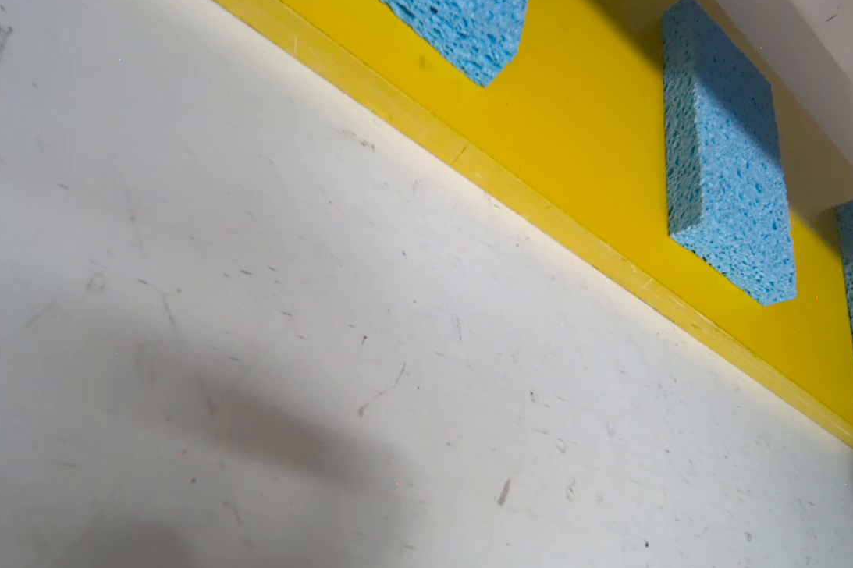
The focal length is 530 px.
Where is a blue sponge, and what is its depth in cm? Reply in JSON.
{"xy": [726, 184], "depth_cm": 22.1}
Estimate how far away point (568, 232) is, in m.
0.188
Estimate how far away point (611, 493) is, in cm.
18.2
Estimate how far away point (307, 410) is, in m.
0.129
